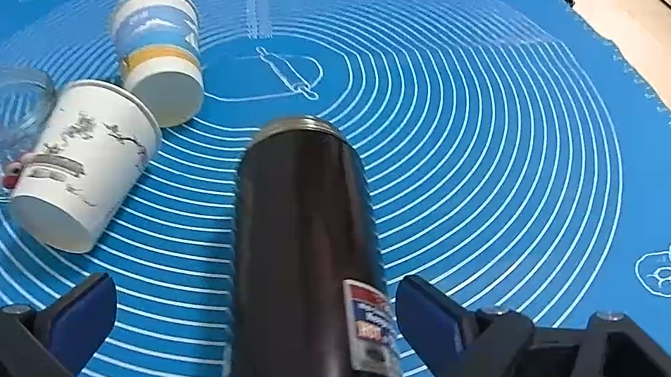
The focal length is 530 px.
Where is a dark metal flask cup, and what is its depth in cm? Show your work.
Pixel: (307, 247)
Opposite edges: (234, 270), (382, 276)
Apparent span = sqrt((382 - 234)**2 + (276 - 270)**2) = 148 px
Actual span ~ 5.8 cm
Depth = focal length * actual span / apparent span = 530 * 5.8 / 148 = 20.8 cm
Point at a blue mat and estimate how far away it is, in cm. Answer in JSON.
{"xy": [504, 134], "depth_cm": 33.4}
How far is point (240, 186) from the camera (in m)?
0.244
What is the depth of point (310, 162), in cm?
23.0
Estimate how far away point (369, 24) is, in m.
0.461
